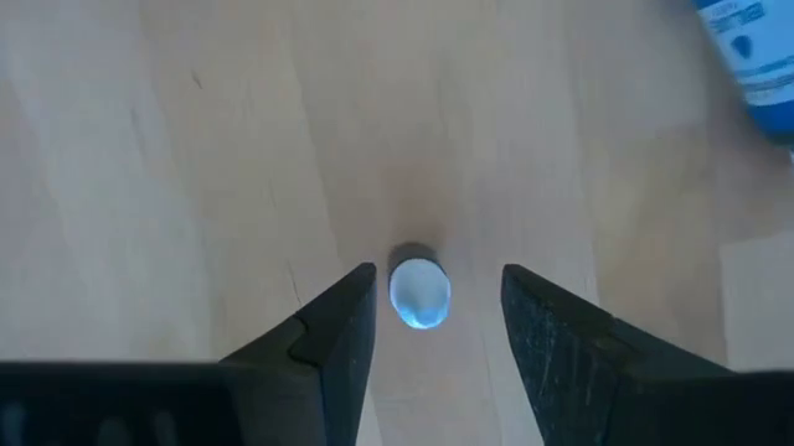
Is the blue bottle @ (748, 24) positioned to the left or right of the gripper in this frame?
My answer: right.

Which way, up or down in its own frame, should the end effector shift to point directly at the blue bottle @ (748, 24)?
You'd move up.

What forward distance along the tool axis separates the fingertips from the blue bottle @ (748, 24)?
34 millimetres more.

